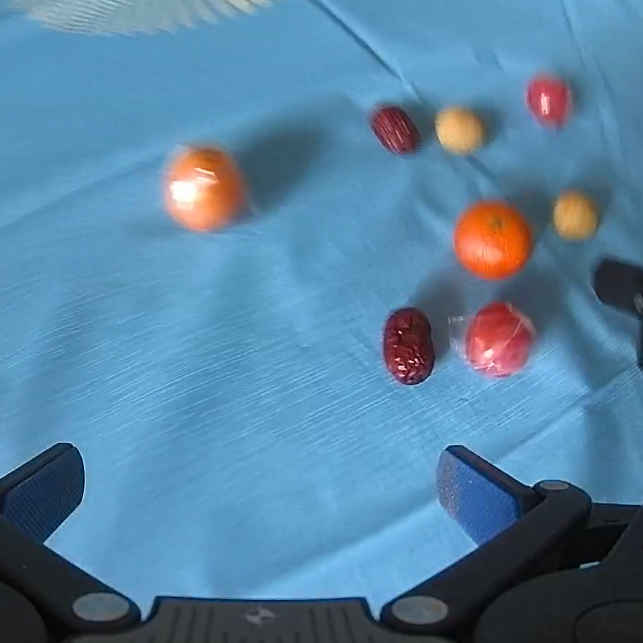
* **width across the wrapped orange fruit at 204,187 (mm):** 37
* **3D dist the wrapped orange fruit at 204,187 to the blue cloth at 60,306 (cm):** 8.7
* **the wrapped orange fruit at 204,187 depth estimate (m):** 0.235
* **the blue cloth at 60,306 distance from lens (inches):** 9.6
